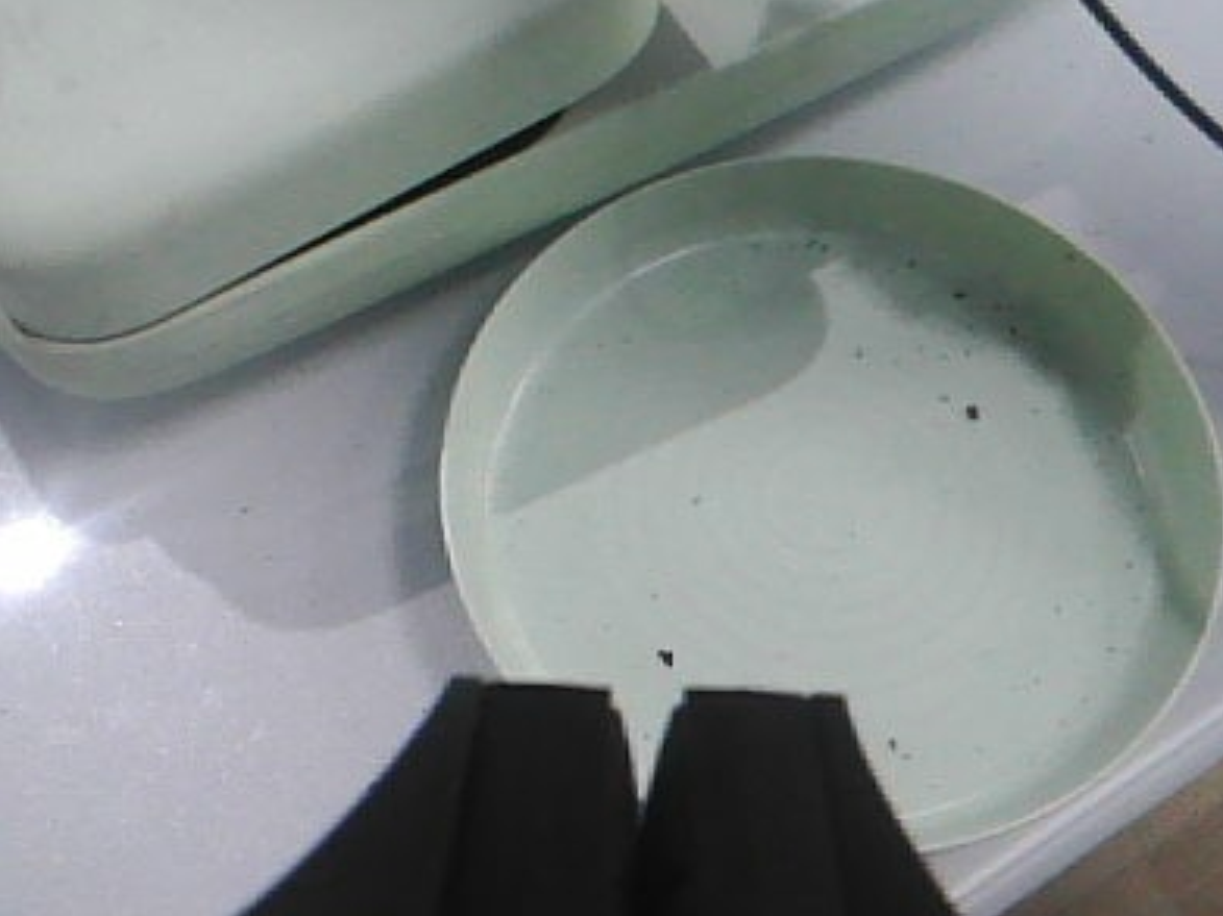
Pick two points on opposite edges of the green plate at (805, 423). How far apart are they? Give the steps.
Actual span ≈ 18.3 cm
Edges: (464, 374), (1214, 594)
Span in the image = sqrt((1214 - 464)^2 + (594 - 374)^2) = 782 px
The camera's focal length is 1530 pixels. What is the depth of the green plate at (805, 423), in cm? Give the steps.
Depth = focal length * actual span / span in the image = 1530 * 18.3 / 782 = 35.8 cm
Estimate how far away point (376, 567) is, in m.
0.371
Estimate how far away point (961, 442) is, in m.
0.385
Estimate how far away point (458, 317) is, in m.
0.405
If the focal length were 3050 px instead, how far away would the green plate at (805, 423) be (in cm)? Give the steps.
Depth = focal length * actual span / span in the image = 3050 * 18.3 / 782 = 71.4 cm
